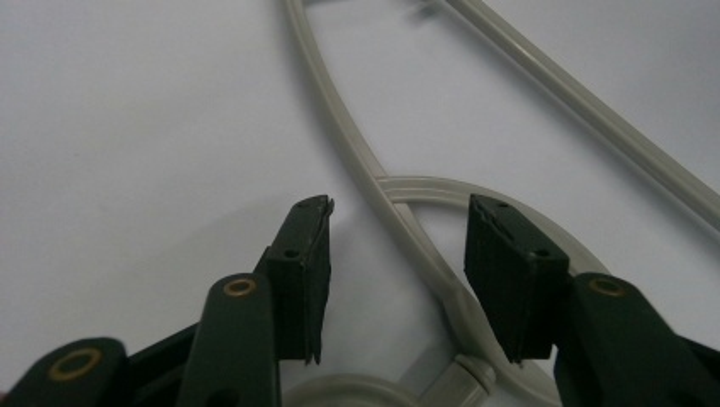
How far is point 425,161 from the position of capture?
0.442 ft

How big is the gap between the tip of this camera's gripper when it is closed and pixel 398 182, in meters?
0.017

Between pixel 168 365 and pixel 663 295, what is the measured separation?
0.150 metres

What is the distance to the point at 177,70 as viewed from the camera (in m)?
0.138

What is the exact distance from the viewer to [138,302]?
0.347ft

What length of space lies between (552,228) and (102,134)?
0.520 ft

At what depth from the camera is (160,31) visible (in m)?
0.144

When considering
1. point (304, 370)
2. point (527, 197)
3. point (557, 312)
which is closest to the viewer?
point (557, 312)

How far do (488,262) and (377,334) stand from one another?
0.043m

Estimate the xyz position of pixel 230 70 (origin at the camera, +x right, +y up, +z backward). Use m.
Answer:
(-0.050, 0.051, -0.141)

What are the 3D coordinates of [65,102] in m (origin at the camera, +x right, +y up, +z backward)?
(-0.103, 0.035, -0.128)

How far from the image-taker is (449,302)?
0.111 metres

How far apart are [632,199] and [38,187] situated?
0.207 metres

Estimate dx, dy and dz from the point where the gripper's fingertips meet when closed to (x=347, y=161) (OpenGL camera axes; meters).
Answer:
(-0.015, 0.021, -0.014)

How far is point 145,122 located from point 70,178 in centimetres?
2.9

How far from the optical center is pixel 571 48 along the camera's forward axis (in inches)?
6.57

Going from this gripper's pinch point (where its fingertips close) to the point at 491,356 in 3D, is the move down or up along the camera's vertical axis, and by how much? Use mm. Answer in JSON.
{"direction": "down", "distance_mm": 37}

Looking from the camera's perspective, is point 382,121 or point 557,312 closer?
point 557,312

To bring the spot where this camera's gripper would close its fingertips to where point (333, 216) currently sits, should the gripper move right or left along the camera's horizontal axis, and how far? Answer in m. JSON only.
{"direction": "left", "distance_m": 0.019}

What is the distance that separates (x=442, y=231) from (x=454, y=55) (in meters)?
0.081

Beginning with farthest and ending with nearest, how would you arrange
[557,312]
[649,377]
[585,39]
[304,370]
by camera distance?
[585,39] > [304,370] > [557,312] > [649,377]

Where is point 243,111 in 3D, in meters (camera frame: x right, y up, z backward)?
(-0.042, 0.034, -0.134)

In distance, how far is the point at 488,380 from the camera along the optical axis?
99 millimetres

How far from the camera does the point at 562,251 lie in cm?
6.9

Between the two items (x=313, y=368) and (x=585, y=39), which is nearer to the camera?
(x=313, y=368)

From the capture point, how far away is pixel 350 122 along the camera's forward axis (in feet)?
0.427
